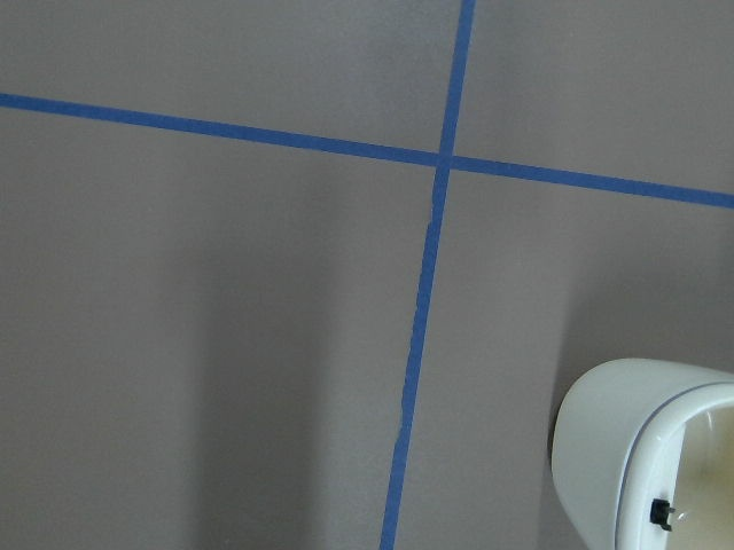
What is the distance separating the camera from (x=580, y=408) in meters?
0.33

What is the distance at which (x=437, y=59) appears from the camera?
0.39m

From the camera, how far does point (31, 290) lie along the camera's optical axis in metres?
0.39

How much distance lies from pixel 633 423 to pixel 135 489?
1.110 ft

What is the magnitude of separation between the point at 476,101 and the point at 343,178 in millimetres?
112

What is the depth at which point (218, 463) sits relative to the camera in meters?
0.39

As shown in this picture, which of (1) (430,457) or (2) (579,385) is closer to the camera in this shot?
(2) (579,385)

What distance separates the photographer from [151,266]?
0.39 metres

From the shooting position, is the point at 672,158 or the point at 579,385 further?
the point at 672,158

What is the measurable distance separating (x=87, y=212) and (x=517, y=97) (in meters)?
0.33

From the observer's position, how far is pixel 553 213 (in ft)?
1.26

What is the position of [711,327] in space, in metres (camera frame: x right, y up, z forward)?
(0.247, -0.039, 0.380)

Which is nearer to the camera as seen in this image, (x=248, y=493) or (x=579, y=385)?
(x=579, y=385)

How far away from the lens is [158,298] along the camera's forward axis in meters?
0.39

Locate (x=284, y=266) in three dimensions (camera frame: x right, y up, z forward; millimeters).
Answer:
(-61, 5, 389)

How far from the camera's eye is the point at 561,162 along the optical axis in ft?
1.26

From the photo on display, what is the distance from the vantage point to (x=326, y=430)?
386mm

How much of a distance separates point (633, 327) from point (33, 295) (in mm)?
440

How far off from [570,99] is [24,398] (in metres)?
0.46

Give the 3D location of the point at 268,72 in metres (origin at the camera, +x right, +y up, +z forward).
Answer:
(-0.073, 0.148, 0.391)

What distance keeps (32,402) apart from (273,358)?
0.599ft
